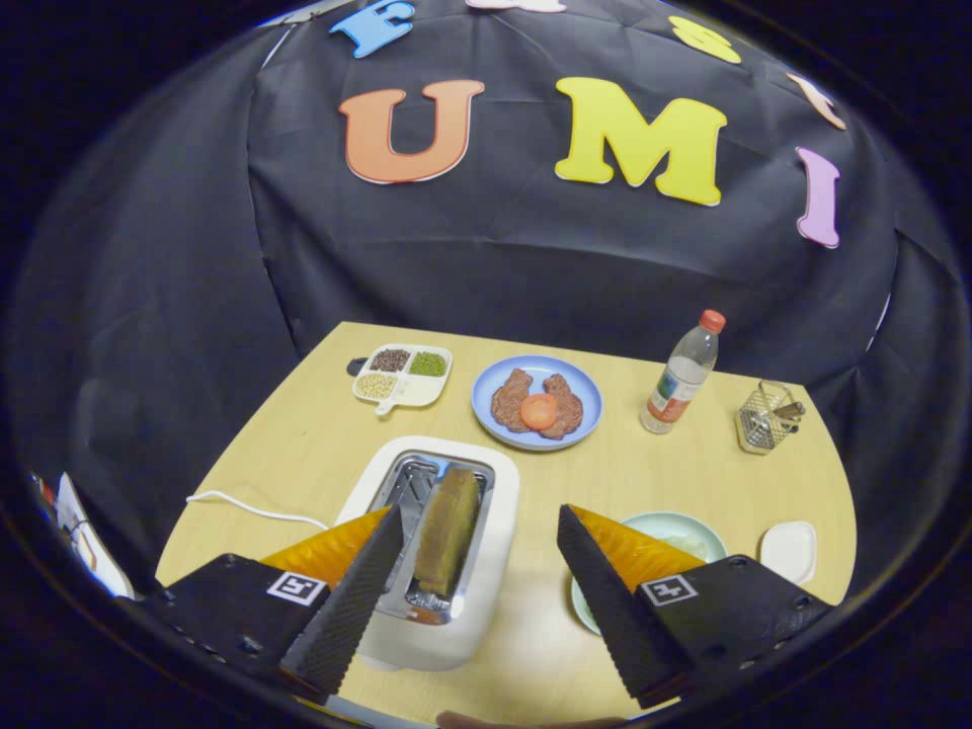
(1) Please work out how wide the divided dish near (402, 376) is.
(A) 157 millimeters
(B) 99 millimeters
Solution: A
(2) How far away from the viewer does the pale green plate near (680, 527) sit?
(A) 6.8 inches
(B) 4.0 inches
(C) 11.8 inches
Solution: C
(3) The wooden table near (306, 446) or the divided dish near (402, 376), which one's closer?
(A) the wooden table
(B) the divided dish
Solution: A
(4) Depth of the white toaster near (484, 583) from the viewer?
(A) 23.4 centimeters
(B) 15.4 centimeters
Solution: B
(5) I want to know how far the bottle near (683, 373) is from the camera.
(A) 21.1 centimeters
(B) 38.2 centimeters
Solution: B
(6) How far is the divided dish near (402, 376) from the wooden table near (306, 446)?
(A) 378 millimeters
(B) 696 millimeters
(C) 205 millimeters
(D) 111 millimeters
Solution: C
